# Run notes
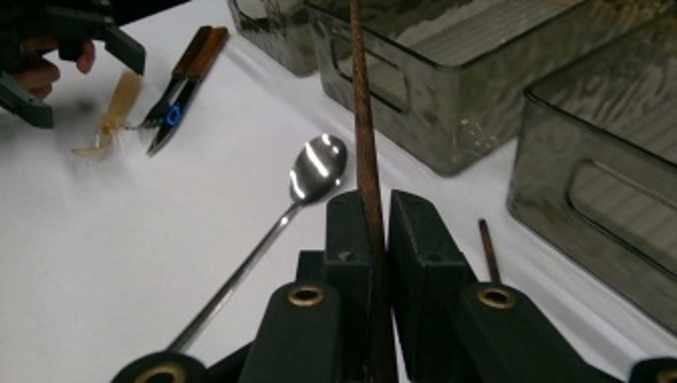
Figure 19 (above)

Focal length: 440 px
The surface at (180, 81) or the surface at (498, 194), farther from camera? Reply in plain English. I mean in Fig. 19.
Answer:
The surface at (180, 81).
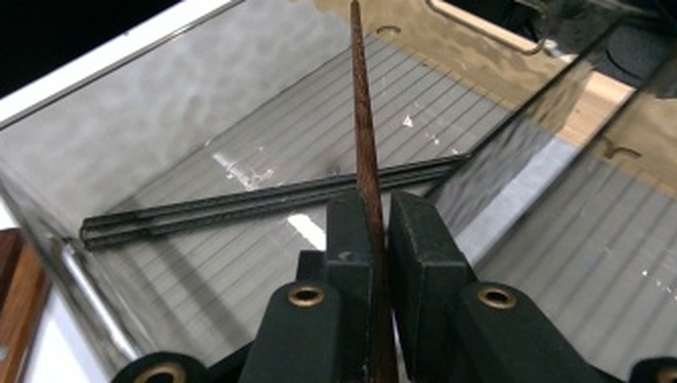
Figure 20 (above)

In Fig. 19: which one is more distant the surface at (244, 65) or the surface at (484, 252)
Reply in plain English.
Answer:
Looks like the surface at (244, 65).
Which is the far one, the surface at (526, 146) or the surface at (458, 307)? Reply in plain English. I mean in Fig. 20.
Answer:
That's the surface at (526, 146).
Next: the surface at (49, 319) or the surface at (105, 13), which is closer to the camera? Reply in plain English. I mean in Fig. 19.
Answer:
The surface at (49, 319), by the look of it.
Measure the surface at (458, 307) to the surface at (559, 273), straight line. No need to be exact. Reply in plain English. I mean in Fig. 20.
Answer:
That's roughly 7 inches.
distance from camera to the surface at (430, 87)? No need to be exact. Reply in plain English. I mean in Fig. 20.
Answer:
It's roughly 11 inches from the lens.
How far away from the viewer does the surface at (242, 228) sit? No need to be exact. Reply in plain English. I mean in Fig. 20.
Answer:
It's about 9 inches away.
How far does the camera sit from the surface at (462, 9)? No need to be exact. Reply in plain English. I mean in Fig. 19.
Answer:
The surface at (462, 9) sits about 16 inches away.
